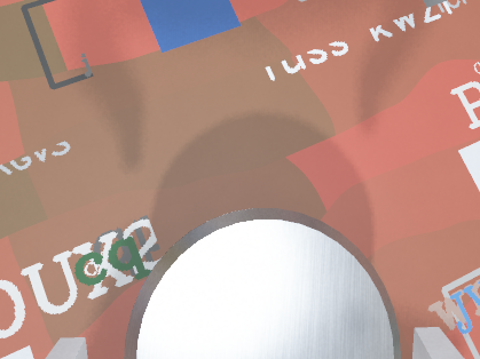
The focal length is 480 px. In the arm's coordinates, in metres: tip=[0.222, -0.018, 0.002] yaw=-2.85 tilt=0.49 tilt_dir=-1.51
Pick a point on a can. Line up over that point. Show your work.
Can: pixel (262, 317)
Where the gripper would land: (242, 336)
Error right in the picture ≈ 0.007 m
Error up in the picture ≈ 0.005 m
Picture right, in the arm's axes = (cos(yaw), sin(yaw)) = (cos(-2.85), sin(-2.85)) = (-0.958, -0.287)
Picture up, in the arm's axes = (-sin(yaw), cos(yaw)) = (0.287, -0.958)
Move = error right × picture right + error up × picture up = 0.007 × (-0.958, -0.287) + 0.005 × (0.287, -0.958) = (-0.005, -0.007) m
Goal = tip + move = (0.222, -0.018) + (-0.005, -0.007) = (0.217, -0.025) m
Length of the move = √((-0.005)² + (-0.007)²) = 0.009 m
Lined up already (within 0.02 m)? 0.009 < 0.02, so yes
